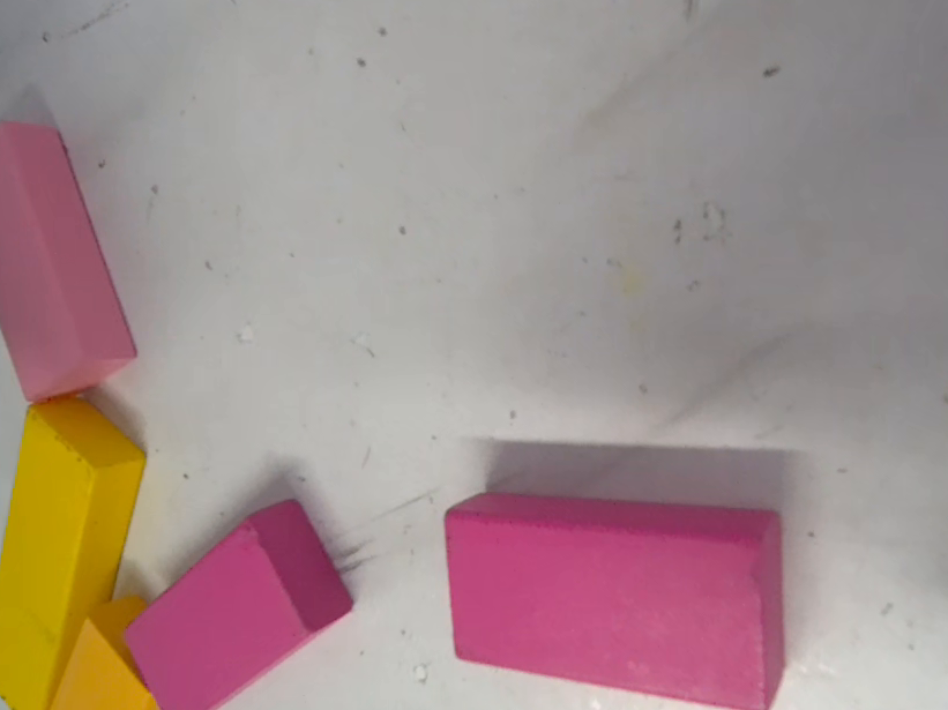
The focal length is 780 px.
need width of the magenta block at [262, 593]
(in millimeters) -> 28 mm or so.
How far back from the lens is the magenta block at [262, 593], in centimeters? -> Depth: 17.4 cm.
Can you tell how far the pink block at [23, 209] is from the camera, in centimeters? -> Somewhere near 19.5 cm.
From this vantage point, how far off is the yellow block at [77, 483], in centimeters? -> I'd estimate 19.9 cm.
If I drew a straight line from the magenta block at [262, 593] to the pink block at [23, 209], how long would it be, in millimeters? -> 111 mm or so.
